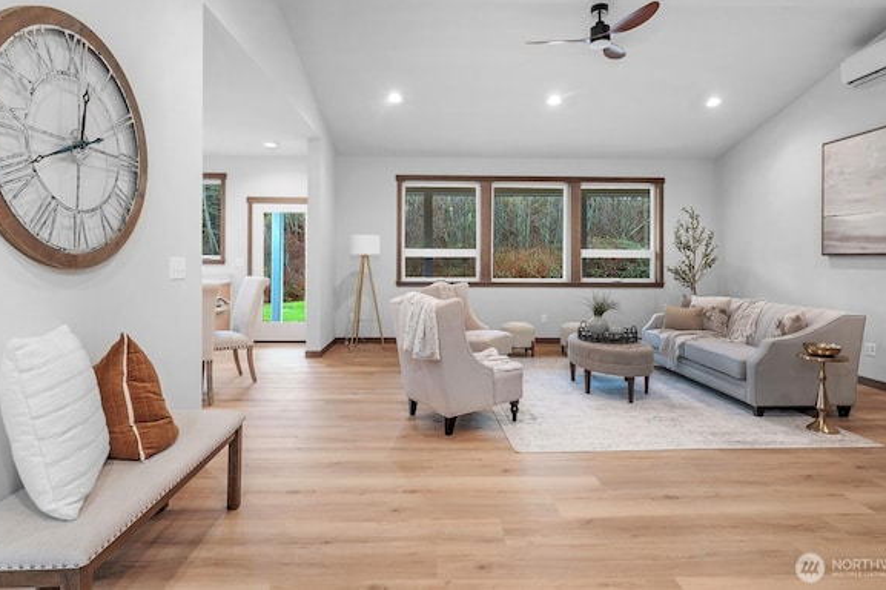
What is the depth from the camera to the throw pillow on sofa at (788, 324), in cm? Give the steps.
Edges: (771, 332), (808, 321)
Real span parallel to the image plane ~ 31.3 cm
Apparent span = sqrt((808 - 771)**2 + (332 - 321)**2) = 39 px
Focal length ~ 490 px
Depth = focal length * real span / apparent span = 490 * 31.3 / 39 = 393.3 cm
